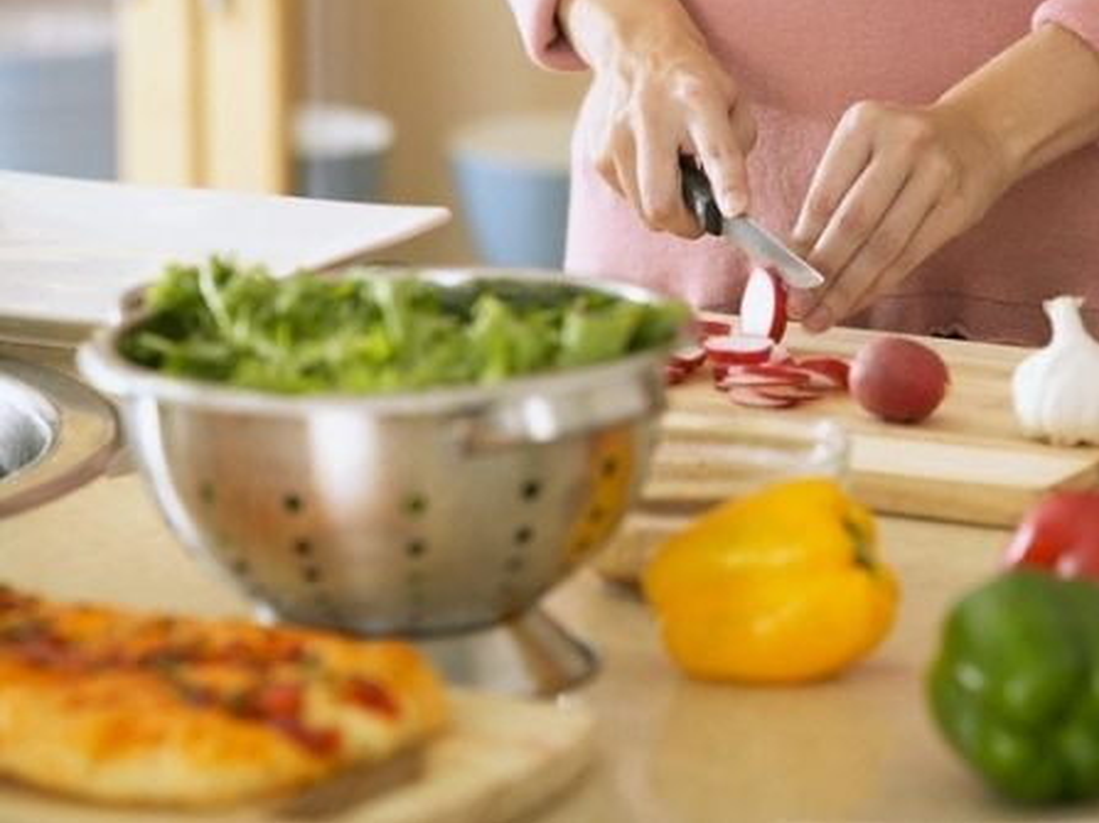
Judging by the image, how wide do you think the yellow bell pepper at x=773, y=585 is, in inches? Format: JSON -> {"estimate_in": 3.2}
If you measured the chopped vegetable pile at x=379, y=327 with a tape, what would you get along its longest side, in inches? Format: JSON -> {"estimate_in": 8.9}
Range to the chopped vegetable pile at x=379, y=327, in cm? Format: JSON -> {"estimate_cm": 189.6}
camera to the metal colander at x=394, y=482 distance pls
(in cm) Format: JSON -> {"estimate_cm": 182.2}
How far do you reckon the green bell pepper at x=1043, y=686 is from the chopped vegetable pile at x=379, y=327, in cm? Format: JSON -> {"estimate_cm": 32.9}
